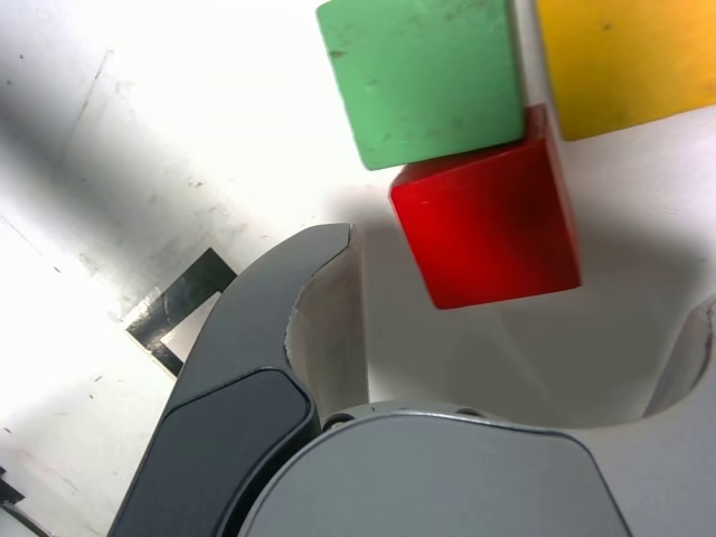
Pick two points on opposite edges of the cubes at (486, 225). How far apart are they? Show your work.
Real span ≈ 4.0 cm
Edges: (467, 154), (506, 299)
Apparent span = √((506 − 467)² + (299 − 154)²) = 150 px
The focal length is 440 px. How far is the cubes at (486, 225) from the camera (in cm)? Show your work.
Distance = focal length × real span / apparent span = 440 × 4.0 / 150 = 11.7 cm
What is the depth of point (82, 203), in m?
0.219
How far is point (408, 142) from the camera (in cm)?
10.6
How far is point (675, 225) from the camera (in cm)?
13.2
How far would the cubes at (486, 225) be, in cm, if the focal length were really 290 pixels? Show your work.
Distance = focal length × real span / apparent span = 290 × 4.0 / 150 = 7.7 cm
